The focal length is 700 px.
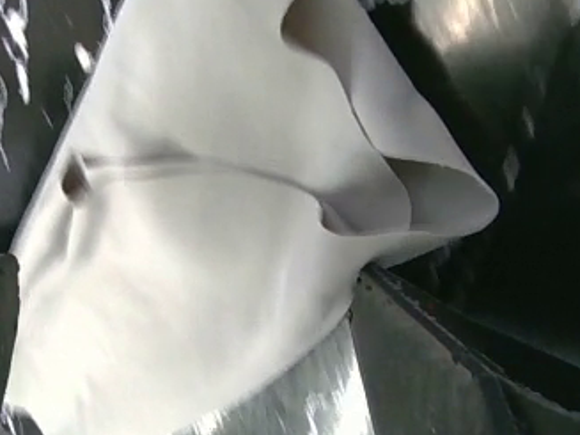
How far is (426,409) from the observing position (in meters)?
0.109

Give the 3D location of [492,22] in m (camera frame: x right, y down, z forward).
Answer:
(0.033, -0.033, 0.120)

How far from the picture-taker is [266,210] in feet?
0.512

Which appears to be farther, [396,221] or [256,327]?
[256,327]

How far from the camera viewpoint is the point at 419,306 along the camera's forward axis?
11.9 cm

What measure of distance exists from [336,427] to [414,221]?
0.217 ft

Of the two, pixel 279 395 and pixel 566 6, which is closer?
pixel 566 6

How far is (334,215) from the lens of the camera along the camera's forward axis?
14.6cm

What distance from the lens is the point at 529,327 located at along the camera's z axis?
0.138 m

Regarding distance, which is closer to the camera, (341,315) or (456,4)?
(456,4)

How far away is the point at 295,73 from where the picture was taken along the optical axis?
13.9cm

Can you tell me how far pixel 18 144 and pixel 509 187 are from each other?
15.5 cm

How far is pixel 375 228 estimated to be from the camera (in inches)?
5.62

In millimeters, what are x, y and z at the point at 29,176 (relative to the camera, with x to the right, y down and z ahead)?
(-86, -13, 220)

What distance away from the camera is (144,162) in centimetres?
17.1

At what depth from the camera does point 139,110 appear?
0.167m

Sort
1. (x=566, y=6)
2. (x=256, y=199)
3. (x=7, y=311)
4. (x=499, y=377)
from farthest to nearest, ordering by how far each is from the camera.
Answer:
(x=256, y=199), (x=7, y=311), (x=566, y=6), (x=499, y=377)

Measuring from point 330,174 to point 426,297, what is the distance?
0.111ft

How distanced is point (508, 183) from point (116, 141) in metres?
0.096

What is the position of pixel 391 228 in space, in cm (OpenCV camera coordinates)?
(1.9, 0.2, 14.0)

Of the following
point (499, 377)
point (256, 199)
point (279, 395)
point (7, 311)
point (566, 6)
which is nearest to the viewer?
point (499, 377)

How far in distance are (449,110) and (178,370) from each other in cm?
11.0

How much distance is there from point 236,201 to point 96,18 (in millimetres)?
63
